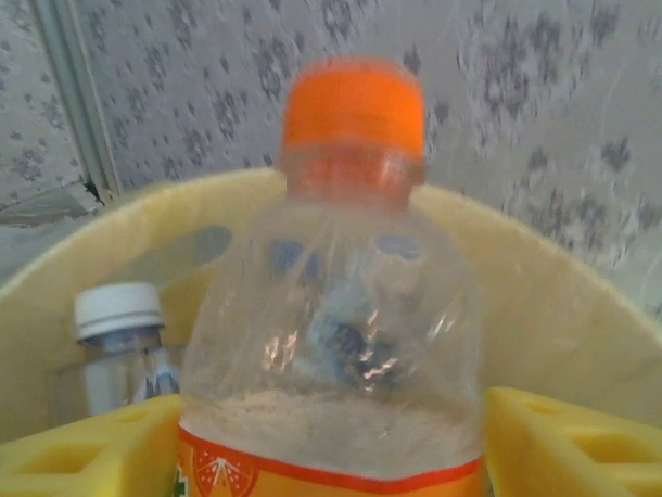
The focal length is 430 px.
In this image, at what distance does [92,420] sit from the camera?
7.7cm

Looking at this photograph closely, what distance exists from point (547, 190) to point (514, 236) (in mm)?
36

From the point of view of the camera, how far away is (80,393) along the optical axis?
0.16m

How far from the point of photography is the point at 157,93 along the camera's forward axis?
0.45 metres

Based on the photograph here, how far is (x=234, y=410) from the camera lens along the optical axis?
0.07 meters

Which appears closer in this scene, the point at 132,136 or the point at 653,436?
the point at 653,436

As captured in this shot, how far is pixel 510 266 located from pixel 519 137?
0.07 metres

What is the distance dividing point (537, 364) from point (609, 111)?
4.93 inches

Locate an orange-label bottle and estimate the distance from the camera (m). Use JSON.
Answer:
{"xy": [335, 348], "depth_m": 0.076}

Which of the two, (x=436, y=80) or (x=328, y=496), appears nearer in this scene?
(x=328, y=496)

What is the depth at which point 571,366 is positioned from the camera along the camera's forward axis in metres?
0.20

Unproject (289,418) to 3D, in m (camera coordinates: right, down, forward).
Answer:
(-0.007, 0.028, 0.070)

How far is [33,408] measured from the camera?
0.506ft

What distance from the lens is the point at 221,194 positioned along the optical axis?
0.20 metres

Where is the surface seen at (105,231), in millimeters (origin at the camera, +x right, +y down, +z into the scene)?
(-92, -7, 172)

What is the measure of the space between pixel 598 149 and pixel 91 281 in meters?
0.23

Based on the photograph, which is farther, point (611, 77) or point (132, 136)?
point (132, 136)

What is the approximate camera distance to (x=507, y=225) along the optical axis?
208mm

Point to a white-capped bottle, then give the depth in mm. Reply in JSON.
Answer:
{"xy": [118, 343], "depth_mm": 167}
